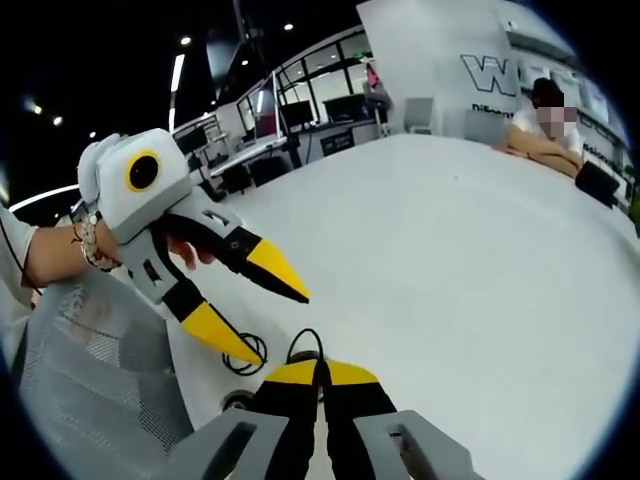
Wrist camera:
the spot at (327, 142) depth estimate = 77.1 inches.
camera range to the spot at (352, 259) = 10.0 inches.
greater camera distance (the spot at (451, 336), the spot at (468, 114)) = The spot at (468, 114).
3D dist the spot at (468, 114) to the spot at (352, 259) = 91.3 inches.
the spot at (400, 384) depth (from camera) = 5.1 inches.
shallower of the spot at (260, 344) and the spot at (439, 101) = The spot at (260, 344).
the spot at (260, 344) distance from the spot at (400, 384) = 5.2 inches.
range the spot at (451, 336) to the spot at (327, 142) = 86.1 inches.
